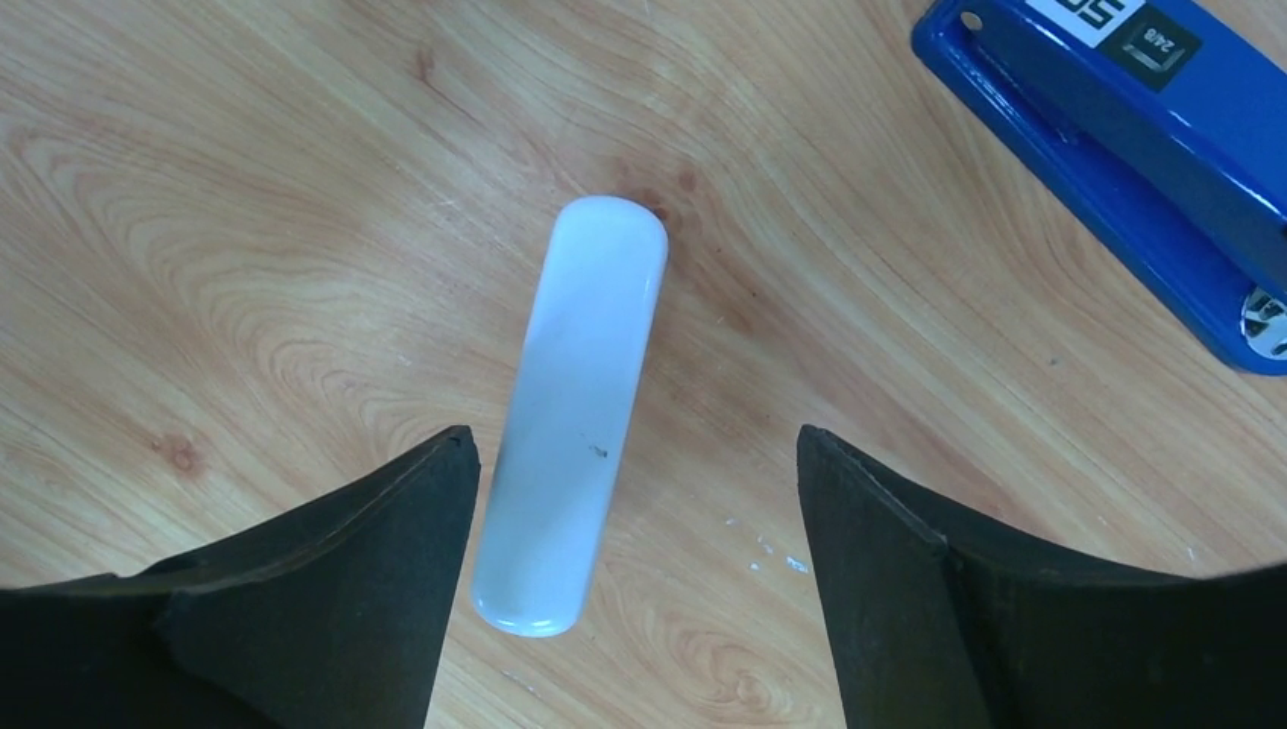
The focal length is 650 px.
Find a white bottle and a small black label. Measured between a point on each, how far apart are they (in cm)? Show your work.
White bottle: pixel (604, 257), depth ~ 15.0 cm
Small black label: pixel (1151, 46), depth ~ 13.7 cm
Difference in the image plane ~ 12.4 cm
Depth difference = 15.0 - 13.7 = 1.3 cm
Distance = sqrt(difference in the image plane**2 + depth difference**2) = sqrt(12.4**2 + 1.3**2) = 12.5 cm
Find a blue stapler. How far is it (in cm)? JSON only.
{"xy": [1123, 91], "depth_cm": 13.8}
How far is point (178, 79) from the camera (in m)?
0.177
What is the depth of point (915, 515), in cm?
9.0
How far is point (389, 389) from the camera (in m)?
0.198
